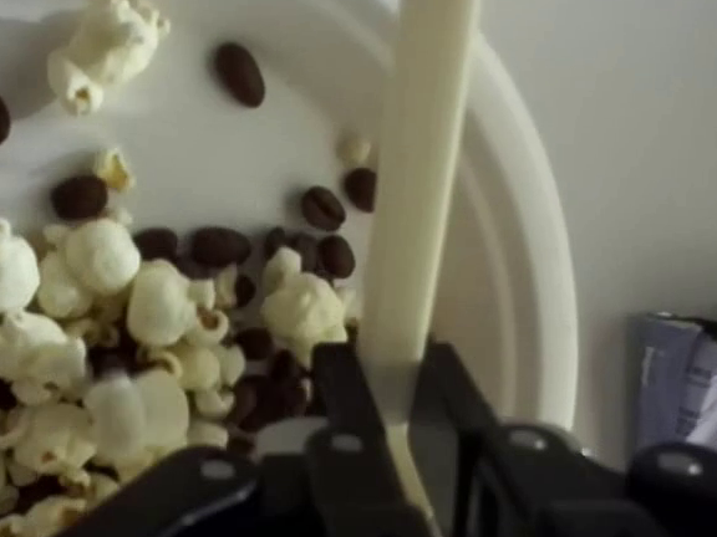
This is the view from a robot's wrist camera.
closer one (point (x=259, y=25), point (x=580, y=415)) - point (x=259, y=25)
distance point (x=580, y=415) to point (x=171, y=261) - 11.7 centimetres
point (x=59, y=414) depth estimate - 15.9 centimetres
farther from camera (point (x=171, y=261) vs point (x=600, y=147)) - point (x=600, y=147)
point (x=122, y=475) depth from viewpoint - 16.6 centimetres
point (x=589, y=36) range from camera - 22.6 centimetres
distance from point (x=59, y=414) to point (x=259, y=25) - 8.4 centimetres
